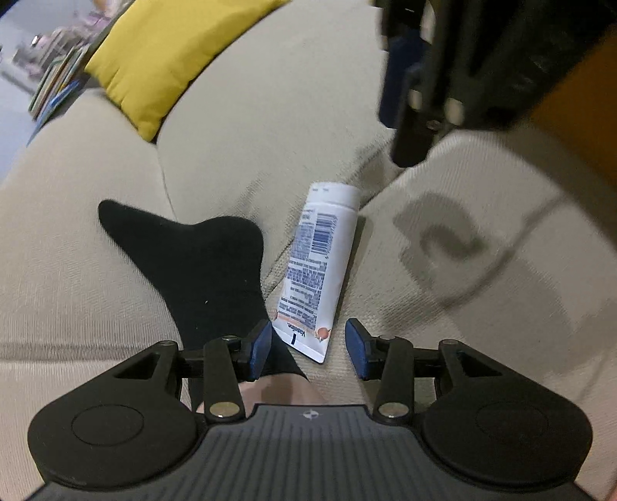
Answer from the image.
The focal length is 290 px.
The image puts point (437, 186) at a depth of 0.175m.
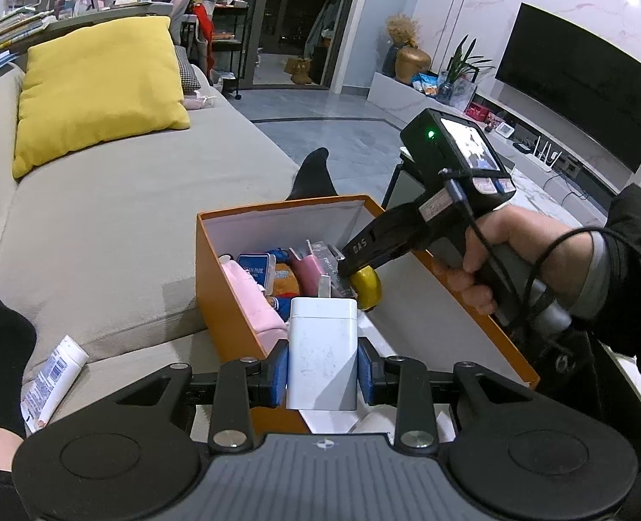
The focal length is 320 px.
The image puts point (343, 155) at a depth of 1.674m.
